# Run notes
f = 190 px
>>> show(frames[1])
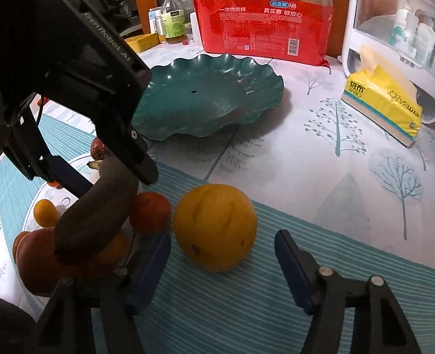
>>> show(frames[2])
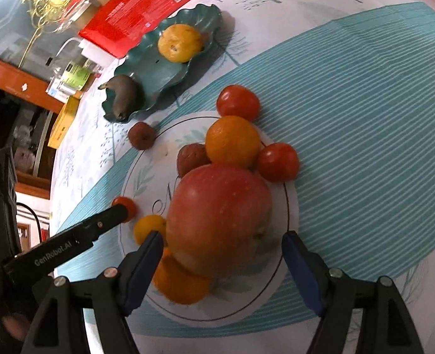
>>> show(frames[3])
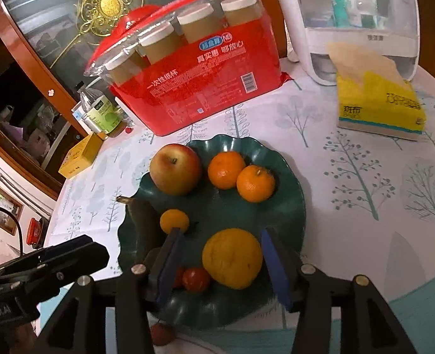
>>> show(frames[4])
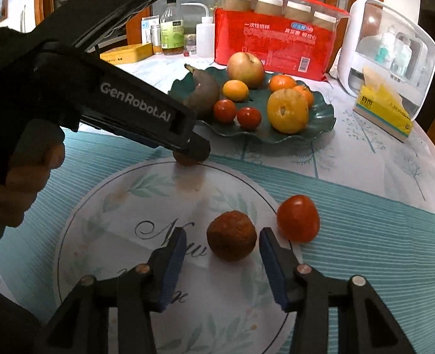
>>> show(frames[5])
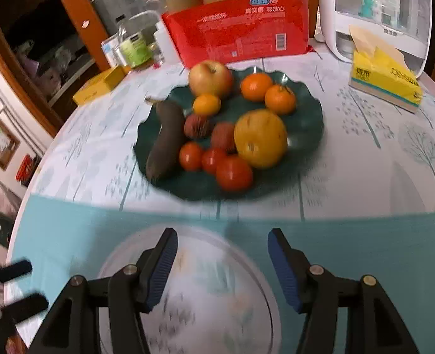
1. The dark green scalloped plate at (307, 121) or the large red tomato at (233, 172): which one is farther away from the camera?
dark green scalloped plate
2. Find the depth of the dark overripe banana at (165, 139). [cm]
21.3
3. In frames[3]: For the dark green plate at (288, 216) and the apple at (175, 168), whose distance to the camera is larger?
apple
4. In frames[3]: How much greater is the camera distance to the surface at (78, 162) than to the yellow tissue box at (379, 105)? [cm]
30.5
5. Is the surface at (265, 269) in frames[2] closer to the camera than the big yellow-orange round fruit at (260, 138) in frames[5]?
Yep
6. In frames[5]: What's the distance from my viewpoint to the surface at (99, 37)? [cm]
45.7
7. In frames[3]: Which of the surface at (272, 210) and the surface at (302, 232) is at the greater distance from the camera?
surface at (272, 210)
